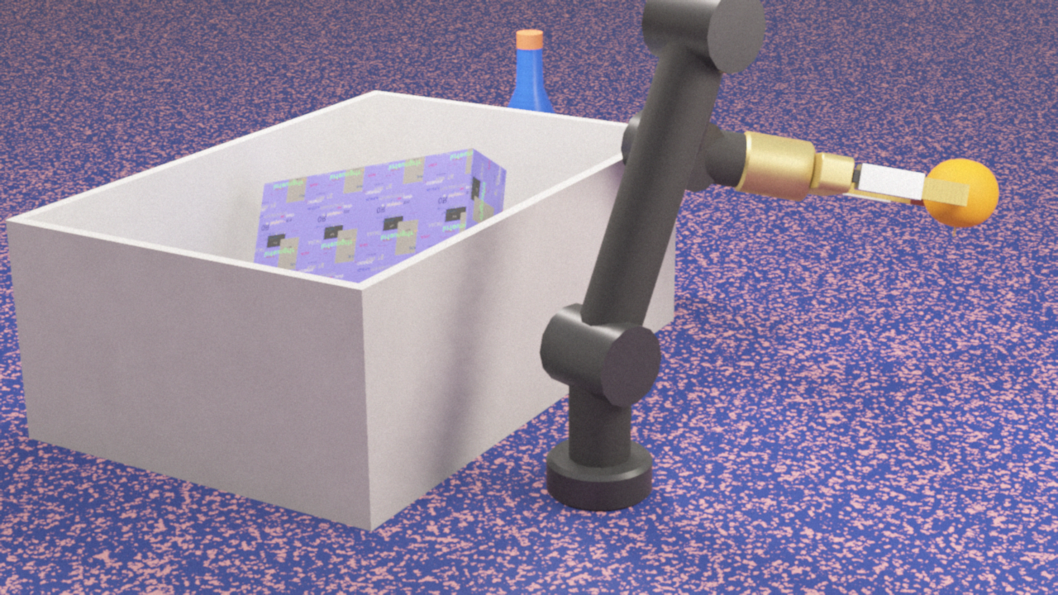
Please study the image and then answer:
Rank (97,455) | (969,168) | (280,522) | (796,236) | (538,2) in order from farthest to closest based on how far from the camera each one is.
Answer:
(538,2), (796,236), (969,168), (97,455), (280,522)

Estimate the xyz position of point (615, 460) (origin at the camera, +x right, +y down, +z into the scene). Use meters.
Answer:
(0.076, 0.144, 1.576)

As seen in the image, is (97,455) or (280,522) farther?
(97,455)

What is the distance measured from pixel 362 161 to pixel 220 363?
60.0 cm

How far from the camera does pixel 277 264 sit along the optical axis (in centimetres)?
186.4

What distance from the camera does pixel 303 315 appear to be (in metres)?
1.505

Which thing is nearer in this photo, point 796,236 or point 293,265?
point 293,265

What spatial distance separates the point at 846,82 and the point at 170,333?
6.057ft

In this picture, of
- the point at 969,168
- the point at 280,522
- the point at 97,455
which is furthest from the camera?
the point at 969,168

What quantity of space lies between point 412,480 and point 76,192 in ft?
3.690

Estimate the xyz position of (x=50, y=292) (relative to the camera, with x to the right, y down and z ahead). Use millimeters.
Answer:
(-441, -4, 1652)

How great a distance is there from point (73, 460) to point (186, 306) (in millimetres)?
221

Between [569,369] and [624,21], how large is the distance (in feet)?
7.394

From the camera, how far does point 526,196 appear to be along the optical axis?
206.5 cm

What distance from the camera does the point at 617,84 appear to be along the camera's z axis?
315.1cm

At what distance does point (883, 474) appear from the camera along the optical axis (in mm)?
1640

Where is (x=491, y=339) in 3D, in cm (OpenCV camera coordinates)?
(-3.5, 3.9, 166.7)

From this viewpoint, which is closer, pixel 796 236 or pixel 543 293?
pixel 543 293

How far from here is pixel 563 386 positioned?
1813 mm

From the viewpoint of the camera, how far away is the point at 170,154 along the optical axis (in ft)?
8.914

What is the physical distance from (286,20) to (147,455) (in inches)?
86.97

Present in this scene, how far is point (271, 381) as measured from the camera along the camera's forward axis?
1546mm

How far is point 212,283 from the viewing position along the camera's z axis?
154.6 centimetres
